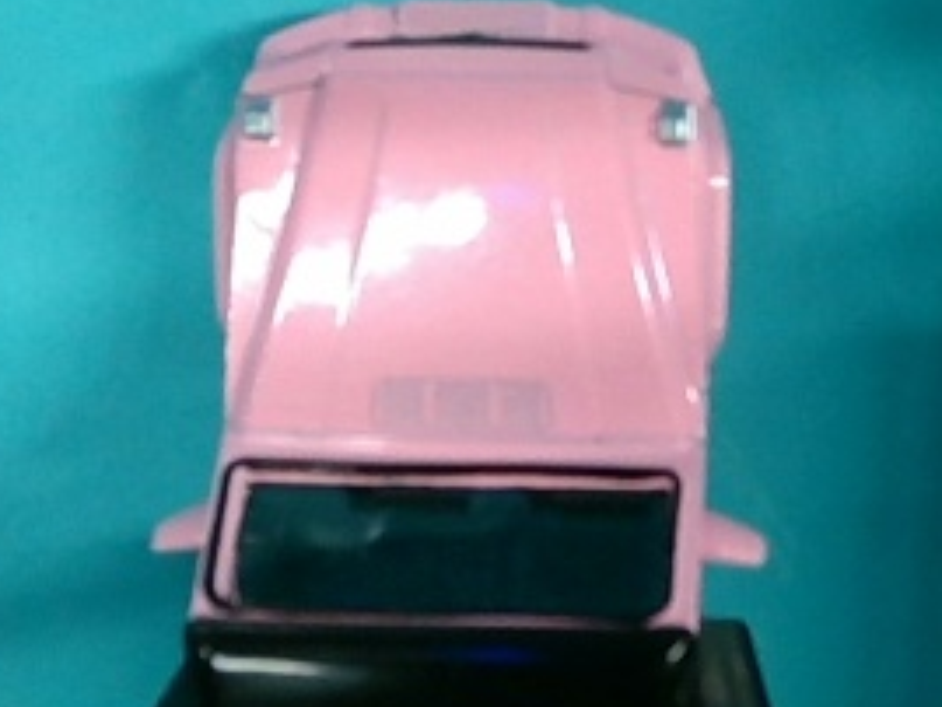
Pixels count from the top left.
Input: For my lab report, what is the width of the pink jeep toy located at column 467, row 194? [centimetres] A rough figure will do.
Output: 5
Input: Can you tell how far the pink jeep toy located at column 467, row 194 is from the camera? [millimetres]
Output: 142
